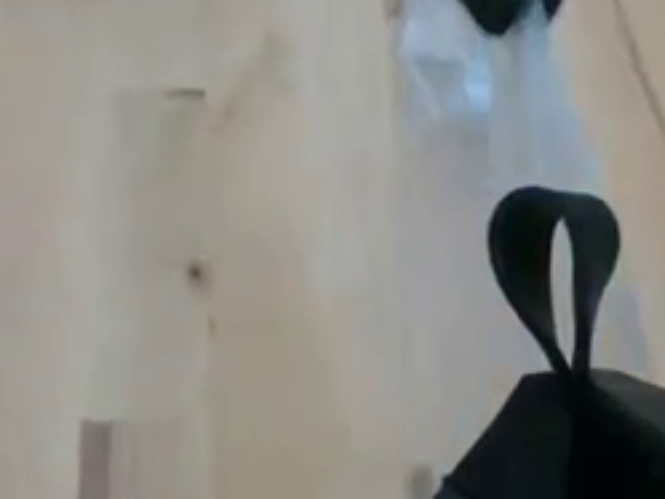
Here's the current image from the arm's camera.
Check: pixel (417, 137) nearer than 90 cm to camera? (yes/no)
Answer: Yes.
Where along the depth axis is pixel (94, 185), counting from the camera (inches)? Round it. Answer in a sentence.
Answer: From the viewpoint of this photo, pixel (94, 185) is 15 in away.
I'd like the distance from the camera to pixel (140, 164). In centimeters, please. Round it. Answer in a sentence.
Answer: From the viewpoint of this photo, pixel (140, 164) is 38 cm away.
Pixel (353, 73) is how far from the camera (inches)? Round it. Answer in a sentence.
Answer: From the lens, pixel (353, 73) is about 16 in away.
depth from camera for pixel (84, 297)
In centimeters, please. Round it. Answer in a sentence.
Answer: The range from the camera to pixel (84, 297) is 34 cm.
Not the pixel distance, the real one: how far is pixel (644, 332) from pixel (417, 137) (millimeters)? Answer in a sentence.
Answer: Measured point to point, pixel (644, 332) and pixel (417, 137) are 134 mm apart.
